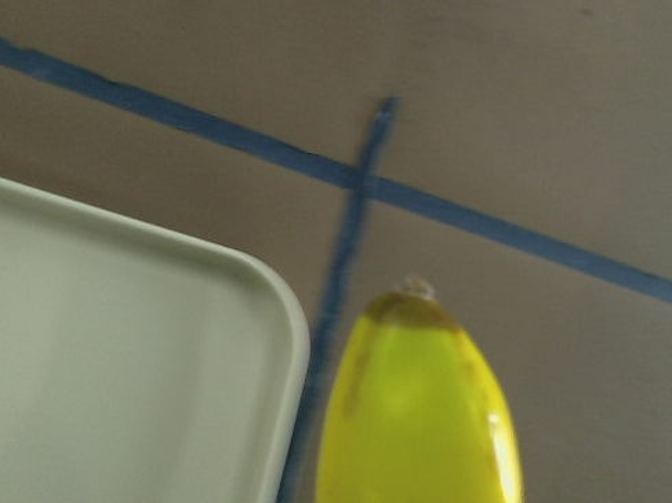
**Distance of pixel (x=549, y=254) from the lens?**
approximately 28.0 centimeters

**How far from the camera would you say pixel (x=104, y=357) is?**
approximately 24.1 centimeters

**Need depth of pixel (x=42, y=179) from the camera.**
approximately 24.3 centimeters

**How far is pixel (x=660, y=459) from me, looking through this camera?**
approximately 28.6 centimeters

